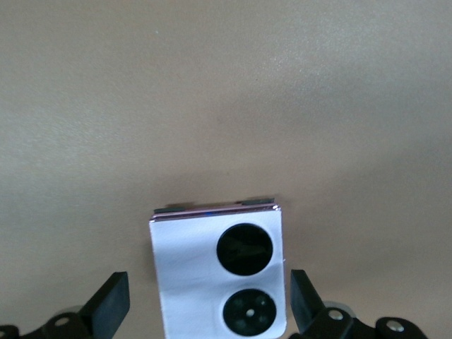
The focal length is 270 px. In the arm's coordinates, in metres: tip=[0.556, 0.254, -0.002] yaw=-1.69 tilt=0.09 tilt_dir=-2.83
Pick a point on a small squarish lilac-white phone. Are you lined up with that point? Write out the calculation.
Small squarish lilac-white phone: pixel (212, 272)
Spot straight below the gripper: (211, 276)
Gap right in the image ≈ 0.000 m
Gap up in the image ≈ 0.006 m
Image right, in the arm's axes = (cos(yaw), sin(yaw)) = (cos(-1.69), sin(-1.69)) = (-0.119, -0.993)
Image up, in the arm's axes = (-sin(yaw), cos(yaw)) = (0.993, -0.119)
Move = gap right × image right + gap up × image up = 0.000 × (-0.119, -0.993) + 0.006 × (0.993, -0.119) = (0.006, -0.001) m
New position = tip + move = (0.556, 0.254) + (0.006, -0.001) = (0.562, 0.253) m
Distance to move = √(0.006² + (-0.001)²) = 0.006 m
Lined up (within 0.02 m)? 0.006 < 0.02, so yes
